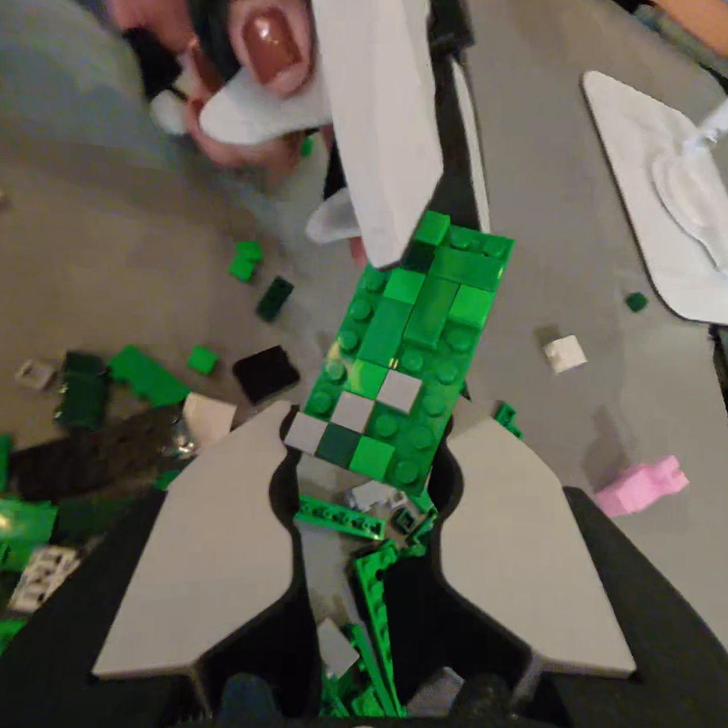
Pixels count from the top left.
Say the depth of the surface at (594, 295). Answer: ~11.8 inches.
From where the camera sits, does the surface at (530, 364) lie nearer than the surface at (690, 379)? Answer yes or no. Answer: Yes.
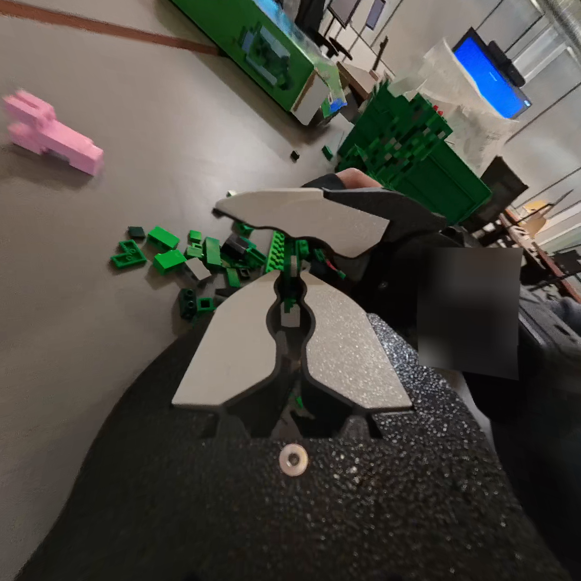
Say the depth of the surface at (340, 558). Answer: ~1.5 inches.
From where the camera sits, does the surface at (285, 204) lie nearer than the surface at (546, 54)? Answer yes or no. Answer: Yes.
